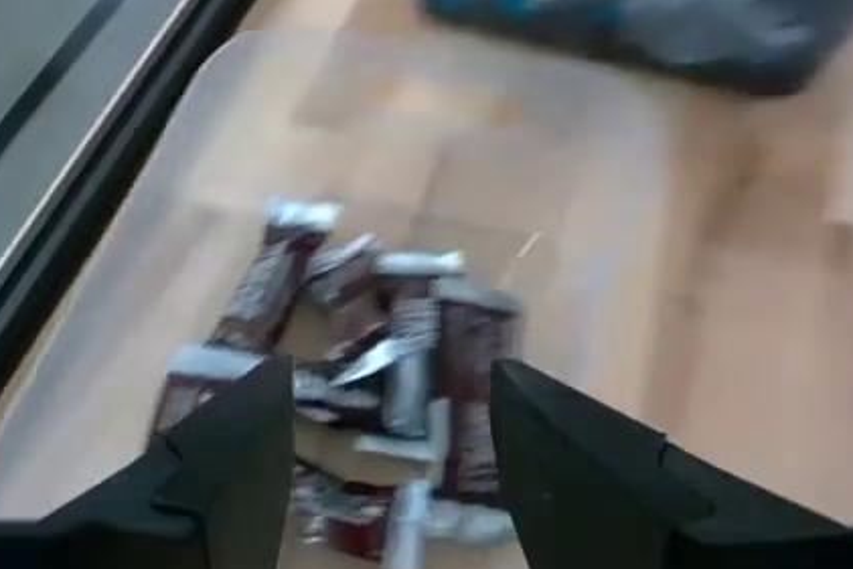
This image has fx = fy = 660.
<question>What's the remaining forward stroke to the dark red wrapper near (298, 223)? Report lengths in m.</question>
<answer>0.154 meters or so.</answer>
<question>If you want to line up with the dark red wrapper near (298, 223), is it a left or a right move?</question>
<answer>Going by the photo, left.</answer>
